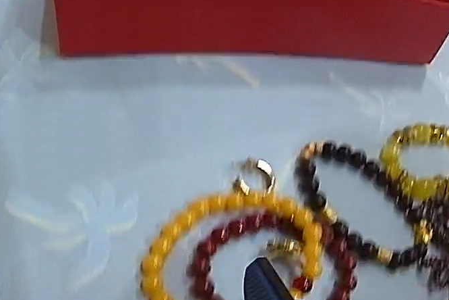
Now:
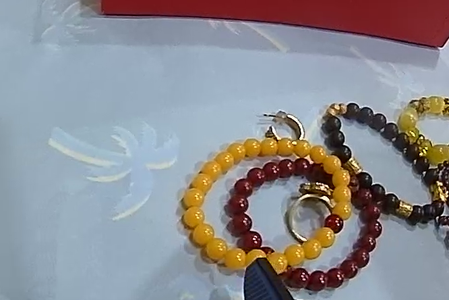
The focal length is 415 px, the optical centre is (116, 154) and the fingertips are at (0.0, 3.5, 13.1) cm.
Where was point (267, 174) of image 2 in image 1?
[233, 232]
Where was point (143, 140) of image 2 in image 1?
[102, 201]
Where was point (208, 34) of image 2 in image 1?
[175, 72]
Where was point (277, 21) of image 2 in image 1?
[250, 52]
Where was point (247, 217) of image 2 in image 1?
[208, 282]
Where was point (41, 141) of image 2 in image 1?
out of view
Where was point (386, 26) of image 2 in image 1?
[369, 47]
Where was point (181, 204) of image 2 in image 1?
[140, 269]
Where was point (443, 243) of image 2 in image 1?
[425, 288]
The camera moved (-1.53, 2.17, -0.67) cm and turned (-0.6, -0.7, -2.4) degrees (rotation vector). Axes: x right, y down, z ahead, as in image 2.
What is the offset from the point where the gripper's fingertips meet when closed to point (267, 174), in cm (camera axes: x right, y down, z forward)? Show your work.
Match in image 1: (233, 232)
Lens distortion: small
Without the rotation = (233, 232) rotated by (0.6, 0.7, 2.4) degrees = (235, 233)
Parallax in y = 233 - 174 = 59 px
Pixels from centre = 233 - 154 = 79 px
Depth = (focal length · move down - pixels from centre · move ahead) / parallax = (415 · 2.17 - 79 · (-0.67)) / 59 = (900.55 - (-52.93)) / 59 = 953.48 / 59 = 16.2 cm
Right of the camera ≈ 6.2 cm
Down from the camera ≈ 0.8 cm
From the fingertips = (right, down, depth) - fingertips = (6.2, 0.8, 16.2) - (0.0, 3.5, 13.1) = (6.2, -2.7, 3.1) cm
If I closed now, would that point be between the fingertips? no
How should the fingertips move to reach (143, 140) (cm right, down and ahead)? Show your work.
Match in image 1: (102, 201)
Lens distortion: small
Without the rotation = (102, 201) rotated by (0.6, 0.7, 2.4) degrees = (105, 196)
Parallax in y = 196 - 140 = 56 px
Pixels from centre = 196 - 154 = 42 px
Depth = (focal length · move down - pixels from centre · move ahead) / parallax = (415 · 2.17 - 42 · (-0.67)) / 56 = (900.55 - (-28.14)) / 56 = 928.69 / 56 = 16.6 cm
Right of the camera = (x - centre x) · depth / focal length = (143 - 116) · 16.6 / 415 = 1.1 cm
Down from the camera = (y - centre y) · depth / focal length = (140 - 154) · 16.6 / 415 = -0.6 cm
From the fingertips = (right, down, depth) - fingertips = (1.1, -0.6, 16.6) - (0.0, 3.5, 13.1) = (1.1, -4.1, 3.5) cm
If I closed now, would that point be between the fingertips? no
